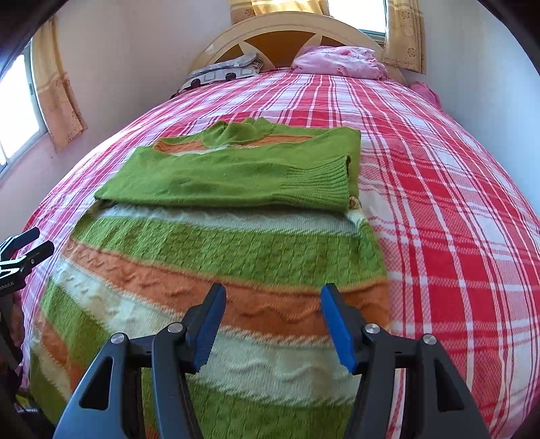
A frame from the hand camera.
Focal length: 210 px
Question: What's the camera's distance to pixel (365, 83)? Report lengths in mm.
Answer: That's 714 millimetres.

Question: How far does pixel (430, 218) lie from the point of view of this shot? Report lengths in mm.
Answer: Estimated at 166 millimetres.

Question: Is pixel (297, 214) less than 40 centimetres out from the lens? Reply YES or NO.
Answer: YES.

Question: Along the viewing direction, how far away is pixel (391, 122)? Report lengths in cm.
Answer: Around 33.8 centimetres.

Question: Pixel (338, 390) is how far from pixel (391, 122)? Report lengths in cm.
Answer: ~46.1 centimetres

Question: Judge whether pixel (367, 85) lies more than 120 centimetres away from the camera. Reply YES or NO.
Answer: NO.

